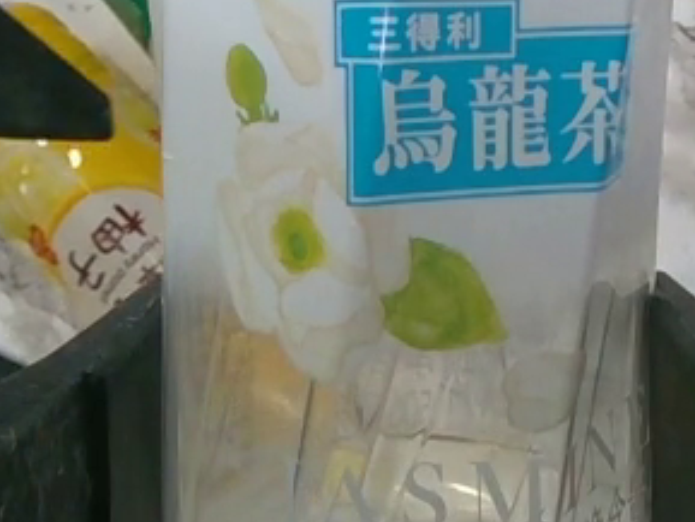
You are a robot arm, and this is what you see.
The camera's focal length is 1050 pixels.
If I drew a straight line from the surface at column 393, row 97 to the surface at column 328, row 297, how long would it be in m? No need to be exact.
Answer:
0.02 metres.
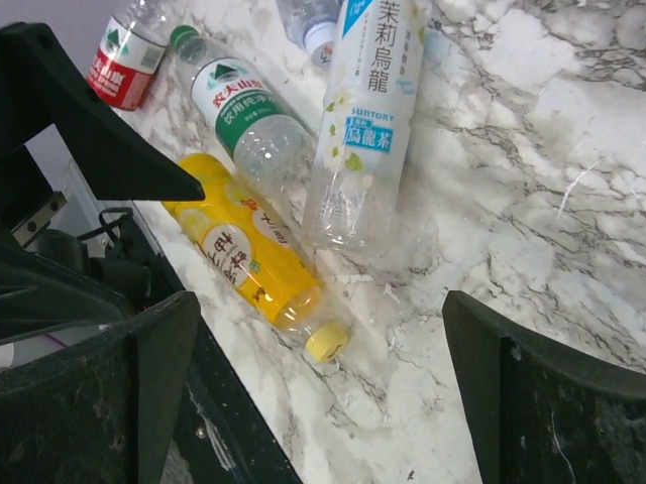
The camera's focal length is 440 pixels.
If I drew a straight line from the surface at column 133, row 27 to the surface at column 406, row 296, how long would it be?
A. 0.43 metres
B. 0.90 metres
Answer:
A. 0.43 metres
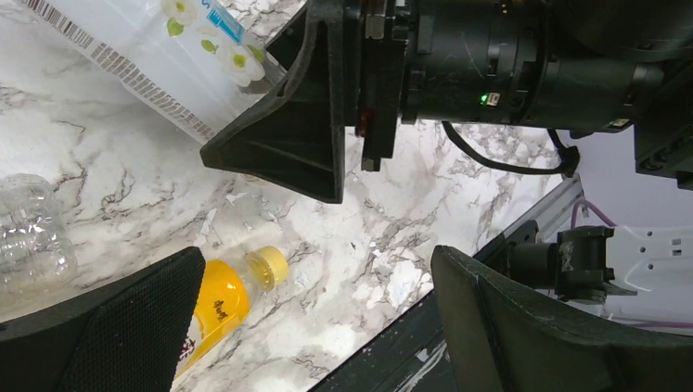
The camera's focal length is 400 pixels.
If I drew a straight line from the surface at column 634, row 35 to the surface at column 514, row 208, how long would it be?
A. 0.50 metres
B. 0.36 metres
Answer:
A. 0.50 metres
